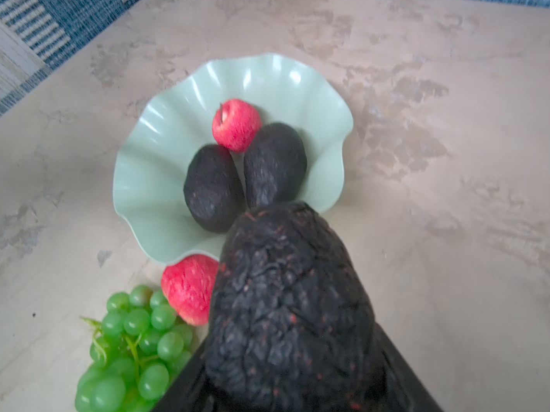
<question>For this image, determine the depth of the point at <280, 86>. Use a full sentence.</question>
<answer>Along the camera's viewing axis, the point at <280, 86> is 0.292 m out.</answer>
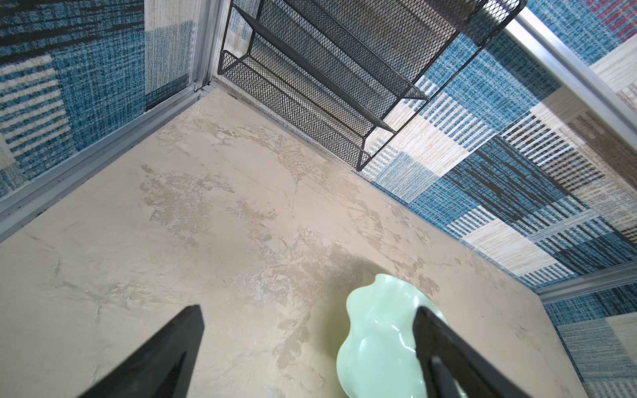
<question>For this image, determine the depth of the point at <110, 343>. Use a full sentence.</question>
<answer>Along the camera's viewing axis, the point at <110, 343> is 0.215 m out.</answer>
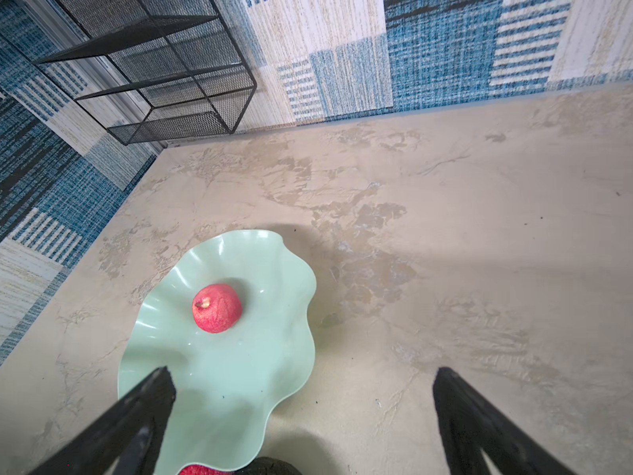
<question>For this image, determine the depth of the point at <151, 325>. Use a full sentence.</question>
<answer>Along the camera's viewing axis, the point at <151, 325> is 0.315 m out.</answer>
